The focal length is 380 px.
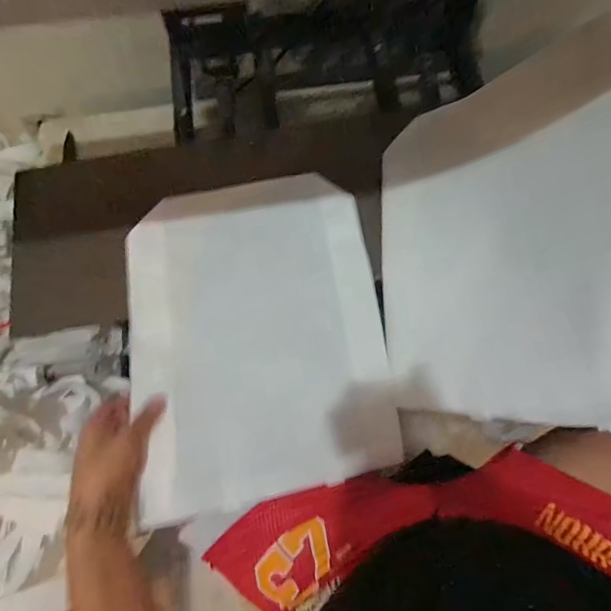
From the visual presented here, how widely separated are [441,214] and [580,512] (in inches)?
14.72

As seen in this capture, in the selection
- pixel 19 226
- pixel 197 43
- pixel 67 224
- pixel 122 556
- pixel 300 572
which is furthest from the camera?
pixel 197 43

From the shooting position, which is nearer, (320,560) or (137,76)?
(320,560)

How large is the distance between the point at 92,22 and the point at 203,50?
1.570 ft

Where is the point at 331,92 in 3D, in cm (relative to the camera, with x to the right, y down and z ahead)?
(5.2, -41.8, 73.7)

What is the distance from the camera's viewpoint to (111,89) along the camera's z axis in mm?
1010

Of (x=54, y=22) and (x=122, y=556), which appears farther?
(x=54, y=22)

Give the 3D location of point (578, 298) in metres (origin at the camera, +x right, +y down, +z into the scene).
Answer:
(0.280, -0.007, 0.385)

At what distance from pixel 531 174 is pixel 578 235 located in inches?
3.39

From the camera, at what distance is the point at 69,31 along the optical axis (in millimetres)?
920

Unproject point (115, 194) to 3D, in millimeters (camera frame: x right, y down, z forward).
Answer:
(-329, -192, 650)

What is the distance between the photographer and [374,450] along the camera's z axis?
495mm

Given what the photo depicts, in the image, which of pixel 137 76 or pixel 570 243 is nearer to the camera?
pixel 570 243

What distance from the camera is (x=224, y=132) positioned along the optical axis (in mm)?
732

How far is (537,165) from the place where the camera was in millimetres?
408

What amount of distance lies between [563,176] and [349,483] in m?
0.422

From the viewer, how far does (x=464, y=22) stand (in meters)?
0.709

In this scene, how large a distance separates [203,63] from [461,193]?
53.6 cm

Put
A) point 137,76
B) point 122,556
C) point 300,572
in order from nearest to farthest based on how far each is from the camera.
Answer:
point 122,556 < point 300,572 < point 137,76

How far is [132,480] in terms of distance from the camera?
1.296 ft

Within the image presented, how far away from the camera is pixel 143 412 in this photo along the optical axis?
42.6 cm

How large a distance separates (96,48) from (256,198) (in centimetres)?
78.3

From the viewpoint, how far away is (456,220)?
0.489 m
